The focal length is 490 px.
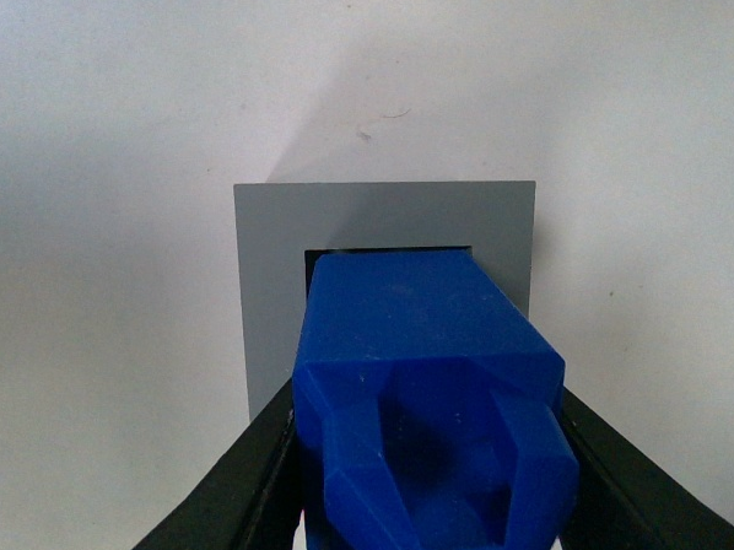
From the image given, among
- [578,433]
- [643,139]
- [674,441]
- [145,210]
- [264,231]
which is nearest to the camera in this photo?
[578,433]

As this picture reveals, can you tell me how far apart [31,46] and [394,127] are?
15.3 cm

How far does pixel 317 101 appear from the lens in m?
0.216

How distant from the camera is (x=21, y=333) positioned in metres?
0.215

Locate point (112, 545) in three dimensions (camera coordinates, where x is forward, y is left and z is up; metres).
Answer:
(0.235, 0.124, -0.132)

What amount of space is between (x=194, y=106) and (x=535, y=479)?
0.200 metres

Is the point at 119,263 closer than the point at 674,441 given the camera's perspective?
Yes

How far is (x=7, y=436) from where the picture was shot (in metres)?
0.221

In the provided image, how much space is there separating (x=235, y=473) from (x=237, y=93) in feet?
0.596

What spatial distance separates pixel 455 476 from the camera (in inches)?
3.04

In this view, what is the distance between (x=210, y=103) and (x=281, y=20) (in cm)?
4.7

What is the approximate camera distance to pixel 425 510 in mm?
73

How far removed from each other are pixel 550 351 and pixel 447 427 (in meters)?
0.021

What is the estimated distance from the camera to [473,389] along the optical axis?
79 mm

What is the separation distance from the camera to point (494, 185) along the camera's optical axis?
14.8 cm

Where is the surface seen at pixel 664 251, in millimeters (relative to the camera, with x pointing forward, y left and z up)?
(249, -153, 12)

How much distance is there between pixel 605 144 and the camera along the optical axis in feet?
0.771

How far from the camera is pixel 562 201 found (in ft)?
0.776

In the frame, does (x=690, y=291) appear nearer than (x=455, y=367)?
No

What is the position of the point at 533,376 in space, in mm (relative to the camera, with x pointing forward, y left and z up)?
(80, -27, -17)

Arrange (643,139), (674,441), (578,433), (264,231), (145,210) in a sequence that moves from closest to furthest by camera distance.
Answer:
(578,433), (264,231), (145,210), (643,139), (674,441)

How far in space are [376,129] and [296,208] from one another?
94 mm

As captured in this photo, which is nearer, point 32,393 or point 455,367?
point 455,367
